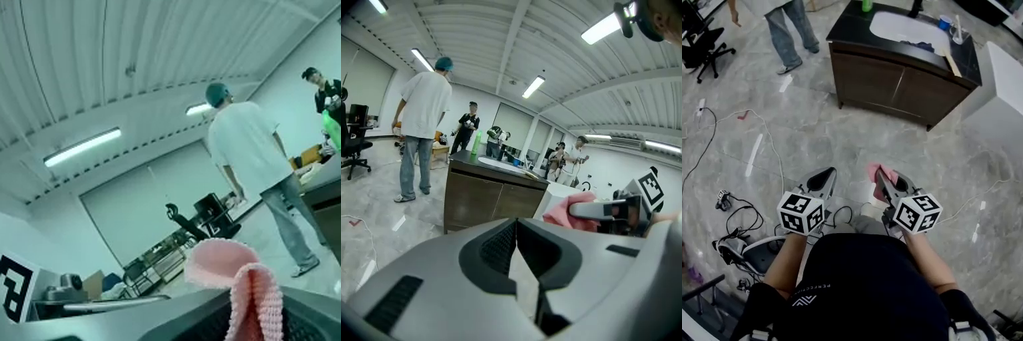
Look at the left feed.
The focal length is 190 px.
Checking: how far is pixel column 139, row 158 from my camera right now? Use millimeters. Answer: roughly 4905 mm
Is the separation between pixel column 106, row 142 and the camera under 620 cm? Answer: yes
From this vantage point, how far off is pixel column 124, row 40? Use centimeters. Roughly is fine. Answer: roughly 209 cm
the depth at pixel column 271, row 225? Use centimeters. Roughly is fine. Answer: roughly 258 cm
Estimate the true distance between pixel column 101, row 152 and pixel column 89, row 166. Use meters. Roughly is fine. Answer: roughly 0.49 m
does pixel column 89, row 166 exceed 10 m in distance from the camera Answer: no
